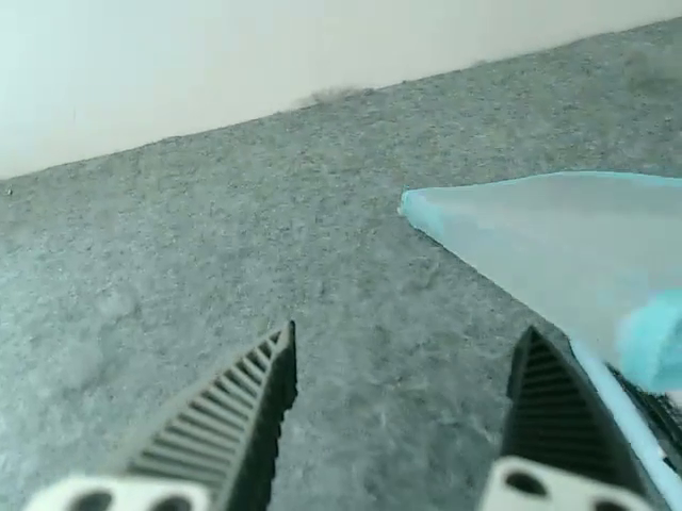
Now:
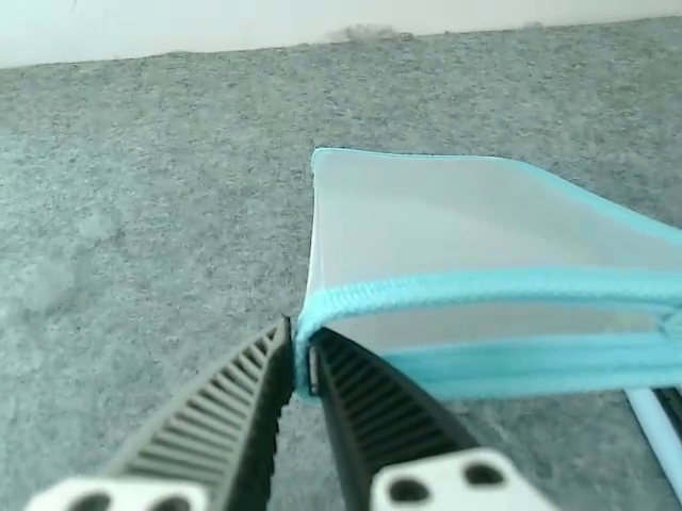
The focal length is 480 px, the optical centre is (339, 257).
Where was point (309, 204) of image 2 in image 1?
[299, 257]
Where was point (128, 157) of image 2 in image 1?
[136, 238]
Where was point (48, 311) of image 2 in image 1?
[83, 386]
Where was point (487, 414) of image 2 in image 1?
[472, 420]
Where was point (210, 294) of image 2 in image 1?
[220, 350]
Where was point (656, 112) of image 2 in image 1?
[599, 124]
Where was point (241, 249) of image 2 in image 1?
[243, 307]
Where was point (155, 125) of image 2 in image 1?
[156, 205]
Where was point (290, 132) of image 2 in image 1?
[275, 194]
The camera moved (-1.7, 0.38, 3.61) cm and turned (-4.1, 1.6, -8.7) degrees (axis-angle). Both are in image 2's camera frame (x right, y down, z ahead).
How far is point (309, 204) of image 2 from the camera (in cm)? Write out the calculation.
Match in image 1: (299, 257)
Lens distortion: small
Corrected for the turn = (299, 257) rotated by (4.1, -1.6, 8.7) degrees = (288, 216)
Disparity in x = 288 - 309 = -21 px
Pixels from centre = 288 - 339 = -51 px
Depth = (focal length * move right - pixels from centre * move ahead) / disparity = (480 * (-1.7) - (-51) * 3.61) / (-21) = (-816 - (-184.11)) / (-21) = -631.89 / (-21) = 30.1 cm
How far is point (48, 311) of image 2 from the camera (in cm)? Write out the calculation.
Match in image 1: (83, 386)
Lens distortion: small
Corrected for the turn = (83, 386) rotated by (4.1, -1.6, 8.7) degrees = (55, 311)
Disparity in x = 55 - 48 = 7 px, too small to triangulate
Depth ~ 26.0 cm
